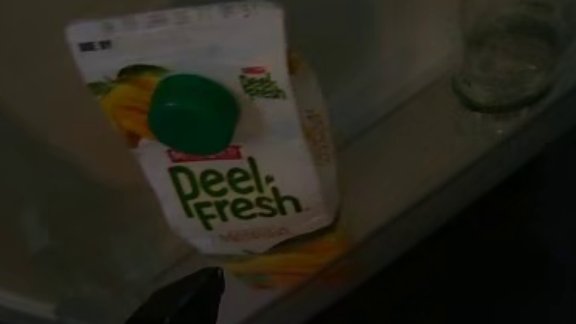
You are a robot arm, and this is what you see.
**Would you say the green cap at <193, 117> is wider than 5 centimetres?**
No

